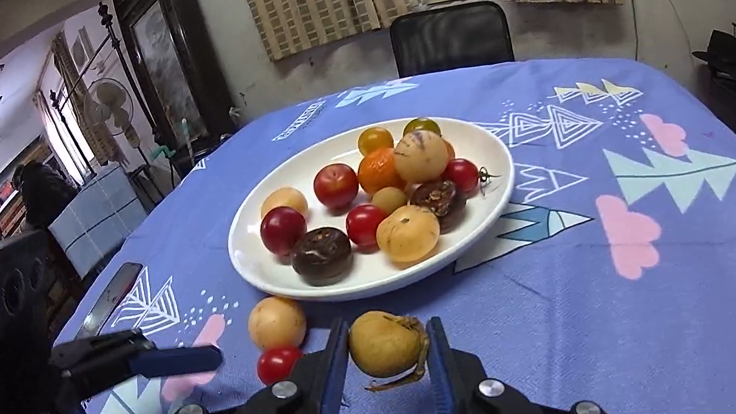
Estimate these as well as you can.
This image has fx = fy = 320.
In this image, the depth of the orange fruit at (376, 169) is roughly 10 inches.
